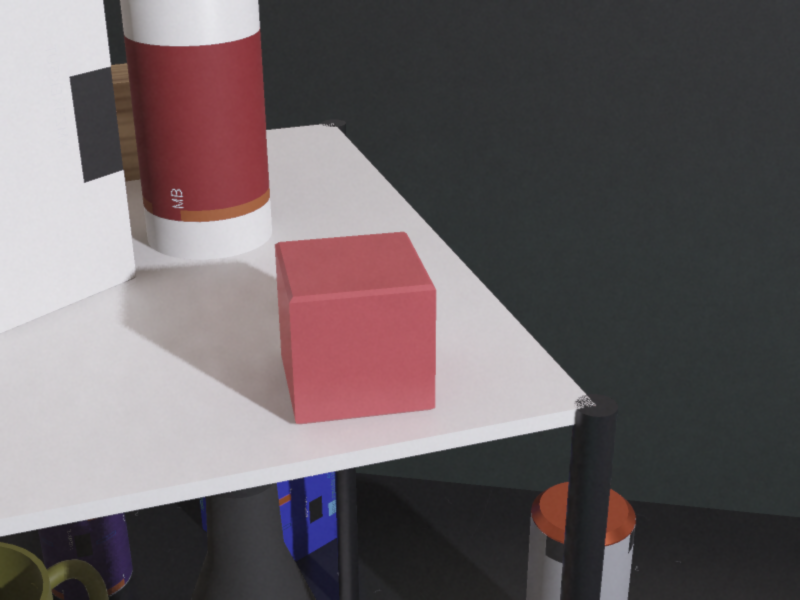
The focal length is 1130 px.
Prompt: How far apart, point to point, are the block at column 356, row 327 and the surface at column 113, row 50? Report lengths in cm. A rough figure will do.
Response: about 84 cm

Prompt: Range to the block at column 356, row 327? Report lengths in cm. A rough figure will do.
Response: about 31 cm

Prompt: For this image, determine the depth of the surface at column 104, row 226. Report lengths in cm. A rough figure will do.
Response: about 39 cm

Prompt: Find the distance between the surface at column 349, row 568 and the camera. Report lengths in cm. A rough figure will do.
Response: about 69 cm

